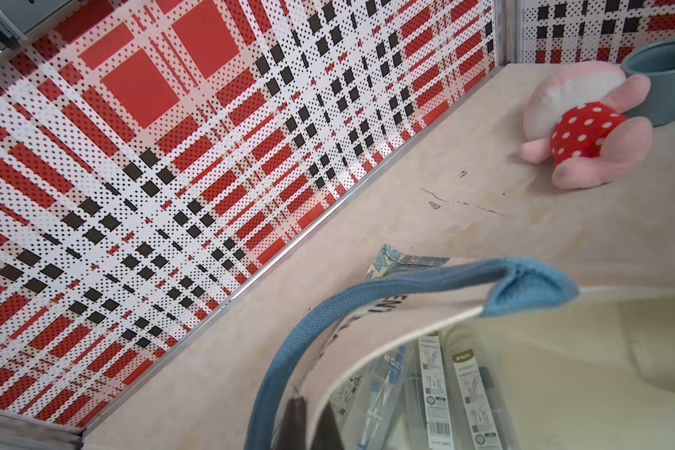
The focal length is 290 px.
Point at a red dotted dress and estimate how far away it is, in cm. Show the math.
Position in the image: (584, 126)
Opposite edges: (561, 119), (600, 148)
Span in pixels = √((600 − 561)² + (148 − 119)²) = 49 px
Actual span ≈ 6.0 cm
Distance from the camera = focal length × actual span / span in pixels = 290 × 6.0 / 49 = 35.5 cm
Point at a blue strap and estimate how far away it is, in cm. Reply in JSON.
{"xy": [550, 283], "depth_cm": 9.1}
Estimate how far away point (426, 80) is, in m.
0.623
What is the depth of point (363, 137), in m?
0.620
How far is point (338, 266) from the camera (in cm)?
50.8
